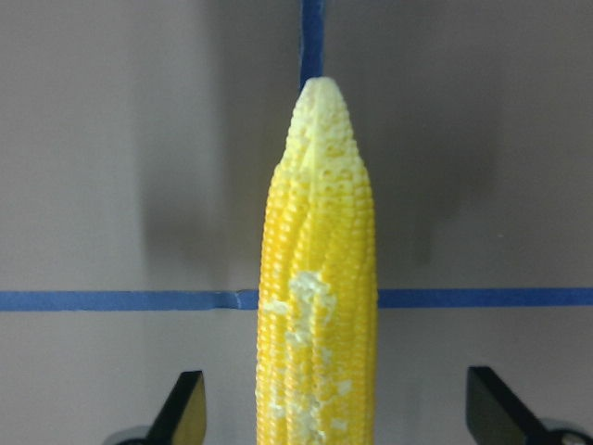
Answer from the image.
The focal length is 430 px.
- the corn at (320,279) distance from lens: 14.9 centimeters
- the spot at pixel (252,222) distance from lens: 19.8 centimeters
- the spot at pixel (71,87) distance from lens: 17.9 centimeters
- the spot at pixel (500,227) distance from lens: 20.3 centimeters
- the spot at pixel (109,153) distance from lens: 18.7 centimeters
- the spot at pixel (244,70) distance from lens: 18.1 centimeters
